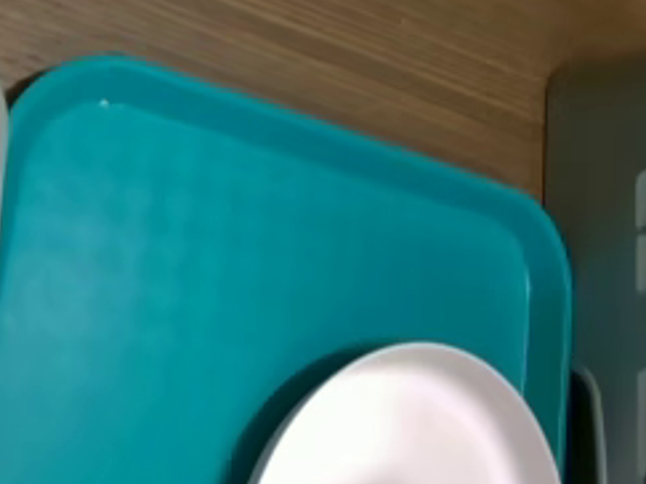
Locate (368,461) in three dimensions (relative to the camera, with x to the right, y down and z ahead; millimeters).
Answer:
(18, 94, 387)

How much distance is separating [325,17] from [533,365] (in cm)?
20.4

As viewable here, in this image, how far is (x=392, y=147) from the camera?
39.7 cm

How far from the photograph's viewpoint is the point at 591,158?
1.536 feet

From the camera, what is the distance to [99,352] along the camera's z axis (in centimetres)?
31.9

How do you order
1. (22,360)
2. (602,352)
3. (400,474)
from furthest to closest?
(602,352) > (400,474) > (22,360)

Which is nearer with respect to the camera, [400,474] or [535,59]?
[400,474]

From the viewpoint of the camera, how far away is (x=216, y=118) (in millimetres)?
350

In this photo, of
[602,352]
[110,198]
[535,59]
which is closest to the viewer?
[110,198]

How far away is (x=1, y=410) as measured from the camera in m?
0.296

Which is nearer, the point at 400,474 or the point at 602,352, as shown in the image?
the point at 400,474

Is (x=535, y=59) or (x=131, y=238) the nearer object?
(x=131, y=238)

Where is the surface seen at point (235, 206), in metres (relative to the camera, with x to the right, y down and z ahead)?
(-0.037, -0.015, 0.359)

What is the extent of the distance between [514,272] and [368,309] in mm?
99

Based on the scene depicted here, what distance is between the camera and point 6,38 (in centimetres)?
30.8

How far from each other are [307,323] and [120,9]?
153 millimetres

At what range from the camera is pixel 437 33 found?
44.8 centimetres

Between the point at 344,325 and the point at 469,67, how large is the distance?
16.3 centimetres

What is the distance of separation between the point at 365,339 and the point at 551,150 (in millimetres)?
170

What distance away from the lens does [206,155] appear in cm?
35.2

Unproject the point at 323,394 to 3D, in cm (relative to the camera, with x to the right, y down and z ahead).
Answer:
(-0.1, 6.3, 36.8)

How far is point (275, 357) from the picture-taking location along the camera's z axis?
1.200ft

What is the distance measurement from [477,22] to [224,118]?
0.182m
